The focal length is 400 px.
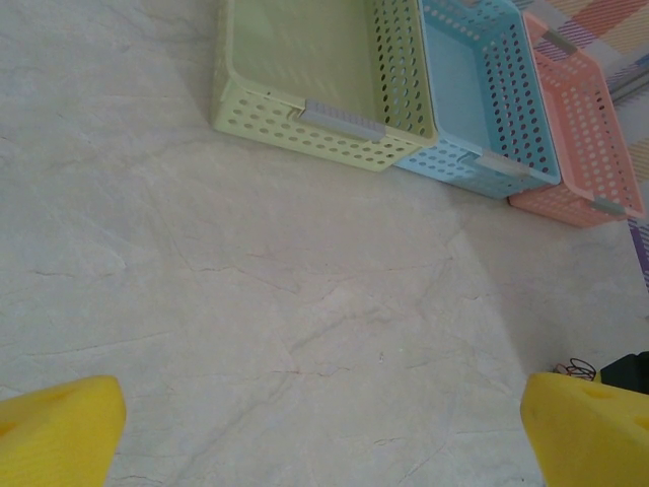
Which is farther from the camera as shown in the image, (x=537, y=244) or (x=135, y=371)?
(x=537, y=244)

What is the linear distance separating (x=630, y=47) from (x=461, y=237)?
61.0 cm

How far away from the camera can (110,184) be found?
30.3cm

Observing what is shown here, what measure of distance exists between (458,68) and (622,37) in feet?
1.282

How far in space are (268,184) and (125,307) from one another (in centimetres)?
16.3

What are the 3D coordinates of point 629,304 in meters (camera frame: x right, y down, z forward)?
(0.505, 0.098, 0.641)

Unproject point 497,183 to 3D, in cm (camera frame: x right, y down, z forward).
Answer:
(22.1, -7.6, 48.9)

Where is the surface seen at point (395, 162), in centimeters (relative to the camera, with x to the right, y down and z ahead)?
(8.8, -9.3, 45.2)

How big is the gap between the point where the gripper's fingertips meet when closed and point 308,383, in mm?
254

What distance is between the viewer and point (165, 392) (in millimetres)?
280

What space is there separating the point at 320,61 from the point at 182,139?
7.86 inches

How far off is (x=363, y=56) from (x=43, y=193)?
381 millimetres

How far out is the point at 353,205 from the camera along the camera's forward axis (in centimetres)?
41.5

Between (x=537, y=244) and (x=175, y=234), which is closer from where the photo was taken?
(x=175, y=234)

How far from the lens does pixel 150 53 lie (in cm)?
35.4

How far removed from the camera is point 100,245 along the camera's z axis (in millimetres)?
287

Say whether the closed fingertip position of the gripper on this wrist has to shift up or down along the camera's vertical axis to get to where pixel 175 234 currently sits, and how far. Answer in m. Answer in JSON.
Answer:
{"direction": "up", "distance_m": 0.043}

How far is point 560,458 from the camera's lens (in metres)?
0.081

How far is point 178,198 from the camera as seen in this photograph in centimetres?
32.7

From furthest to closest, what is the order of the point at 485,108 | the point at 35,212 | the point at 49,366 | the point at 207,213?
1. the point at 485,108
2. the point at 207,213
3. the point at 35,212
4. the point at 49,366

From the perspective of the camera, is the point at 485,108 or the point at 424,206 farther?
the point at 485,108

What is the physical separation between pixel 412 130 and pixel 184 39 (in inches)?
9.44

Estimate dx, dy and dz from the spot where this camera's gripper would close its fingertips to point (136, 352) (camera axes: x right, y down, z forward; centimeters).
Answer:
(-12.9, 4.1, 18.5)

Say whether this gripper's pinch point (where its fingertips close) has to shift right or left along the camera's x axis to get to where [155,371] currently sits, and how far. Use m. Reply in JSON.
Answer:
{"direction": "left", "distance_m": 0.116}

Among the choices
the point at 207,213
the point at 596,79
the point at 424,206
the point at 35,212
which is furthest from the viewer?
the point at 596,79

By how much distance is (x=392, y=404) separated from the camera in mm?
367

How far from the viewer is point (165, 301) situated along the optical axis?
298 millimetres
